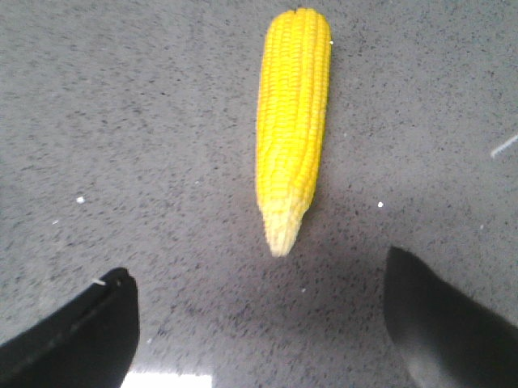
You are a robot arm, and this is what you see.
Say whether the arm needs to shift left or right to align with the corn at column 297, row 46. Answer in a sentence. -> To reach the corn at column 297, row 46, the hand has to go right.
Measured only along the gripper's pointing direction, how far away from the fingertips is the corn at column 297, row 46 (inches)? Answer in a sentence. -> In the gripper's forward direction, the gap from the tips to the corn at column 297, row 46 measures 8.1 inches.
